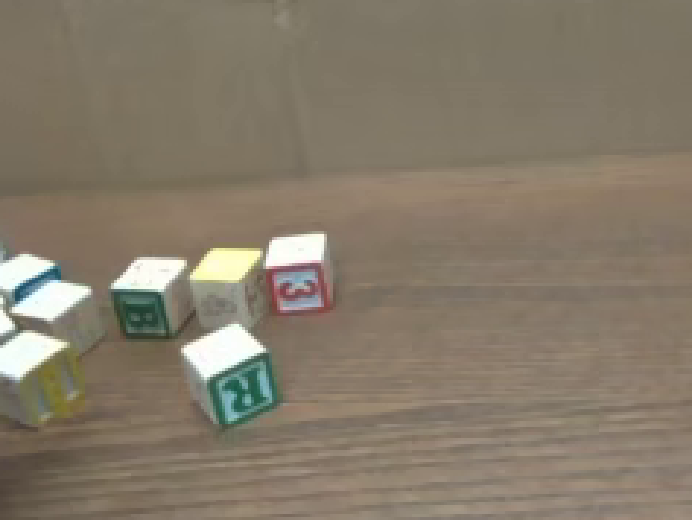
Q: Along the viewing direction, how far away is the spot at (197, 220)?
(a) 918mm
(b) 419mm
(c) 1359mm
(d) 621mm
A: d
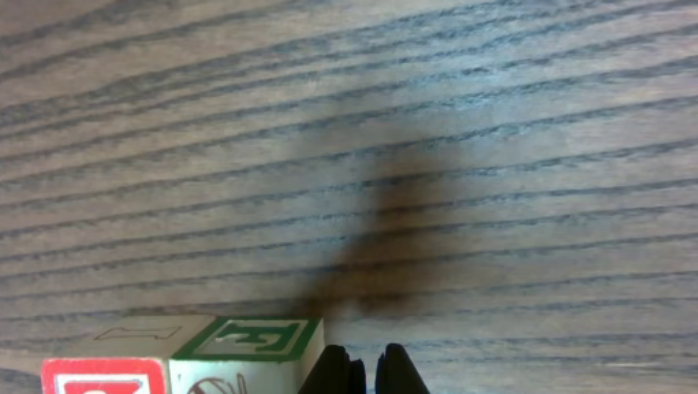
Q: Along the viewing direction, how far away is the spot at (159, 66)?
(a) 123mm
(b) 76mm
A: a
